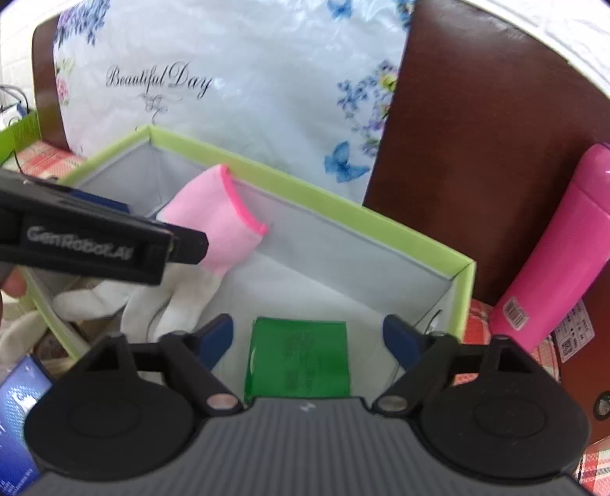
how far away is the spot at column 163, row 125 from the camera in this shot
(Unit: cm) 26.8 centimetres.
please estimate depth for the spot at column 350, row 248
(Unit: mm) 190 millimetres.
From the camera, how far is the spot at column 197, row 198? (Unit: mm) 195 millimetres.
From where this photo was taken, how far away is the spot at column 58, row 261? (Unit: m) 0.063 metres.
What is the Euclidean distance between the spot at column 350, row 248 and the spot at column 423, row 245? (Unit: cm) 4.9 centimetres.
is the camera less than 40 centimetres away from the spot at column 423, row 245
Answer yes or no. Yes.
